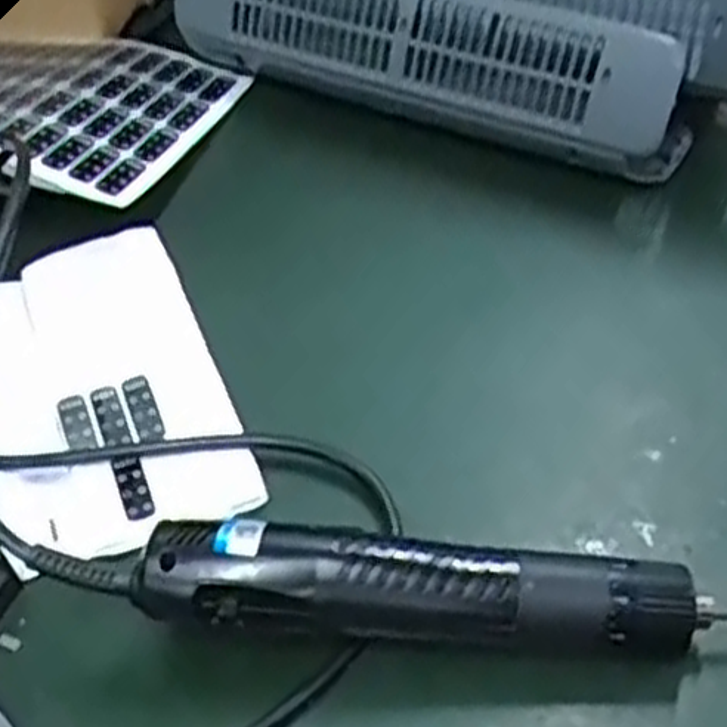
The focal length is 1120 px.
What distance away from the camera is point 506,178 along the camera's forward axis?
1.945 feet

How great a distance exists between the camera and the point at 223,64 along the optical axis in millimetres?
685

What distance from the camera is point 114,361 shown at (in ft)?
1.706

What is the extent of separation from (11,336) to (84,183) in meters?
0.085

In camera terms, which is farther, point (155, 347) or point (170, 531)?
point (155, 347)

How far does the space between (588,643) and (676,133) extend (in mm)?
332

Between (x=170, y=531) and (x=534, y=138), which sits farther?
(x=534, y=138)

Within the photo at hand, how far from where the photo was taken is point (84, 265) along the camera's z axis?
56.1 cm

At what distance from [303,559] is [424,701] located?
65 millimetres

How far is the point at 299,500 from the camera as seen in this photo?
18.26 inches

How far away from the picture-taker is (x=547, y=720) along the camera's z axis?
38.1cm

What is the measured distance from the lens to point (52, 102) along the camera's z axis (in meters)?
0.611

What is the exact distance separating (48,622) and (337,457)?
134 millimetres

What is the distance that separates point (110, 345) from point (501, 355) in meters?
0.183

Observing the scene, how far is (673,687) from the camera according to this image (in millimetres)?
393

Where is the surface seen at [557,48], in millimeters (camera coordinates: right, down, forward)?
(98, -158, 574)

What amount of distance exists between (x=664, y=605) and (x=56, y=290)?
32.8 cm

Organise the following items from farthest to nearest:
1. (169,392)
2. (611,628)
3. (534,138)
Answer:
(534,138)
(169,392)
(611,628)

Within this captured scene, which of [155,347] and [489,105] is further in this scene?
[489,105]

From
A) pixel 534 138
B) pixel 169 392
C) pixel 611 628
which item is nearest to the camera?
pixel 611 628

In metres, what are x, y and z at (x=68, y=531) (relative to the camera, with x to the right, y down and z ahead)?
(-0.121, 0.069, 0.456)

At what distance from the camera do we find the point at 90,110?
61.5 centimetres

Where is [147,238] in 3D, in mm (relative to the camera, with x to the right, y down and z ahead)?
(-109, -62, 569)
